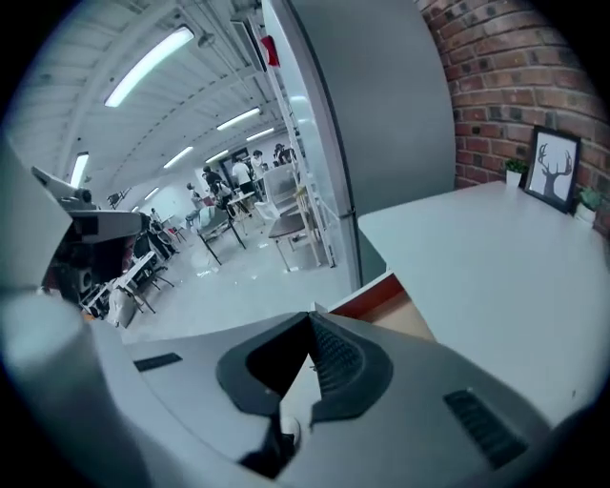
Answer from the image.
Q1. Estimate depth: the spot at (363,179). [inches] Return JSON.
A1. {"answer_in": 15.7}

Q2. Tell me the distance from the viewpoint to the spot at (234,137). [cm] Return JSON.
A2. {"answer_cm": 320.2}

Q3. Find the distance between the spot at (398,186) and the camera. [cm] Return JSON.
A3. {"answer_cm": 41.6}

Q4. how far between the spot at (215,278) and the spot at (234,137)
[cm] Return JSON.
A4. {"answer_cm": 372.9}

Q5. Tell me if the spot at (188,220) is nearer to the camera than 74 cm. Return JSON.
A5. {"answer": false}

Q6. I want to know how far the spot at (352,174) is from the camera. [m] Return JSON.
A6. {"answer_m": 0.390}

